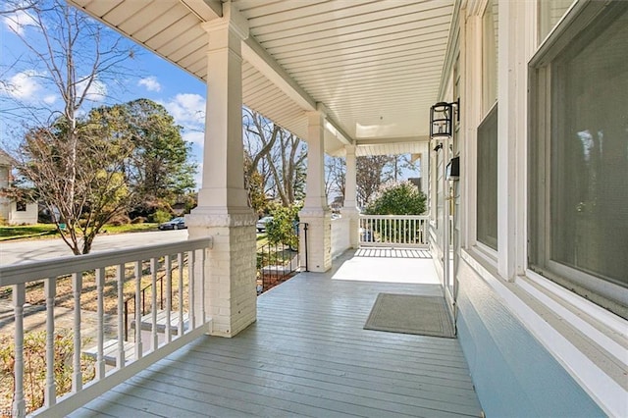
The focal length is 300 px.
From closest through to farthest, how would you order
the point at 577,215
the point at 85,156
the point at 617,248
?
the point at 617,248 → the point at 577,215 → the point at 85,156

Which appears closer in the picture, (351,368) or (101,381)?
(101,381)

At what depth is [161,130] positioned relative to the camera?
848 cm

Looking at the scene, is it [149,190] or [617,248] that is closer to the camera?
[617,248]

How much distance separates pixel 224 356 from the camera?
2.52 m

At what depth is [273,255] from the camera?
8.73 metres

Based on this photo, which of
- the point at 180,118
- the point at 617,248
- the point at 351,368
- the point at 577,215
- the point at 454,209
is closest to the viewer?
the point at 617,248

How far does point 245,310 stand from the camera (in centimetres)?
314

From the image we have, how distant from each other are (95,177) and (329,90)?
4964 mm

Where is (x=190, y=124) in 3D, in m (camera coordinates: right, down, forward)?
(-4.50, -3.10, 11.12)

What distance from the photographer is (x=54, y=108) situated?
571cm

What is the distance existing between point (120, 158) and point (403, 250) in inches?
282

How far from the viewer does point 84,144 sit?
604 centimetres

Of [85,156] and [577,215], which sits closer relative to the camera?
[577,215]

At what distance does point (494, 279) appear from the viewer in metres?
1.36

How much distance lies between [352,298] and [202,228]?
223 cm

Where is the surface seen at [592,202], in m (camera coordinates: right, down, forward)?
(0.72, -0.02, 0.79)

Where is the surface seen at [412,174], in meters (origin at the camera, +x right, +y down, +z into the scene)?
(5.96, -2.10, 18.41)

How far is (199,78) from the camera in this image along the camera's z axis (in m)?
3.91

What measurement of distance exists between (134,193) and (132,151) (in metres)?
0.98

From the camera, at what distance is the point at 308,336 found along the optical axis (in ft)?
9.62

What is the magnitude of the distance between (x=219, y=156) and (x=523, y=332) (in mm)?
2654

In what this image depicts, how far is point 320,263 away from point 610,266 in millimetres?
5168
